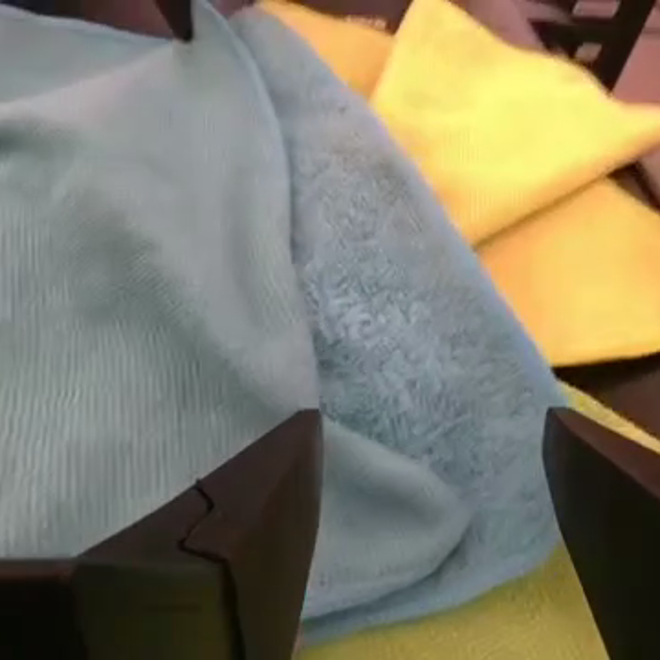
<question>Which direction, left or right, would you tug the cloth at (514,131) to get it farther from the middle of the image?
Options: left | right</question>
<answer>right</answer>
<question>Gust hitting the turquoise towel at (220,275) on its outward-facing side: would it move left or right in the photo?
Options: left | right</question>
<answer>right</answer>
